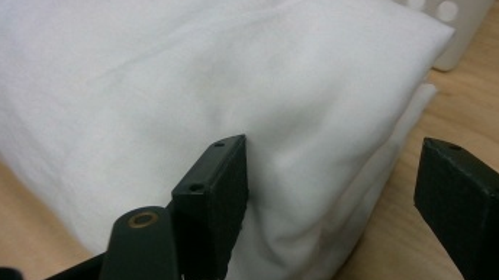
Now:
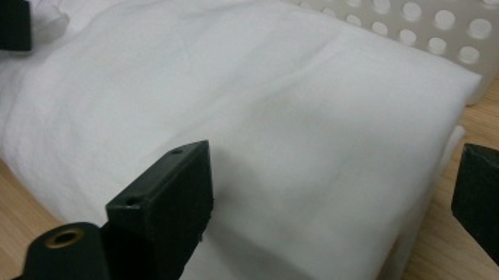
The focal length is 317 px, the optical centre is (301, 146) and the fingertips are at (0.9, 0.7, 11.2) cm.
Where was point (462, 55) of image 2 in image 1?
[440, 12]
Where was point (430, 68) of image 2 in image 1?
[403, 19]
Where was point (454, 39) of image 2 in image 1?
out of view
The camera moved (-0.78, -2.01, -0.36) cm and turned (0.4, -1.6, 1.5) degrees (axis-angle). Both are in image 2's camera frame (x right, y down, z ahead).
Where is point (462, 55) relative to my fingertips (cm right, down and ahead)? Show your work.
Match in image 1: (440, 12)
Lens distortion: small
With the camera's turn undone = (440, 12) rotated by (-0.4, 1.6, -1.5) degrees = (447, 9)
Shift in y = 9 - 55 = -46 px
Pixels from centre = 9 - 146 = -137 px
Depth = (focal length * move down - pixels from centre * move ahead) / shift = (317 * (-2.01) - (-137) * (-0.36)) / (-46) = (-637.17 - 49.32) / (-46) = -686.49 / (-46) = 14.9 cm
Right of the camera = (x - centre x) * depth / focal length = (462 - 301) * 14.9 / 317 = 7.6 cm
Down from the camera = (y - centre y) * depth / focal length = (55 - 146) * 14.9 / 317 = -4.3 cm
Offset = (right, down, depth) - fingertips = (7.6, -4.3, 14.9) - (0.9, 0.7, 11.2) = (6.7, -5.0, 3.7) cm
Would closing now pinch that exact spot? no
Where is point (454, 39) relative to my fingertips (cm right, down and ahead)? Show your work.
Match in image 1: out of view, so can't triangulate
Depth by eye: about 13.8 cm
Right of the camera = (x - centre x) * depth / focal length = (454 - 301) * 13.8 / 317 = 6.7 cm
Down from the camera = (y - centre y) * depth / focal length = (39 - 146) * 13.8 / 317 = -4.7 cm
Offset = (right, down, depth) - fingertips = (6.7, -4.7, 13.8) - (0.9, 0.7, 11.2) = (5.8, -5.4, 2.6) cm
Would closing now pinch that exact spot? no
